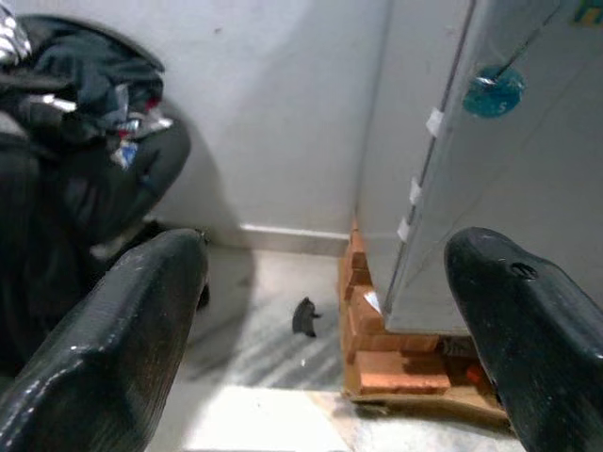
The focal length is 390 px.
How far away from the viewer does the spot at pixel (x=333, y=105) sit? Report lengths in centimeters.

Depth: 97.7cm.

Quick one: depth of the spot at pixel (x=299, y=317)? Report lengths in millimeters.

It's 1049mm away.

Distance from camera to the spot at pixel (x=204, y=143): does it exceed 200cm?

nope

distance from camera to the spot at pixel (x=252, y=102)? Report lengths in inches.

Depth: 38.6in.

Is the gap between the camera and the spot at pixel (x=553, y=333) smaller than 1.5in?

nope

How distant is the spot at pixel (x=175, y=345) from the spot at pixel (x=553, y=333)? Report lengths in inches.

Approximately 2.8in.

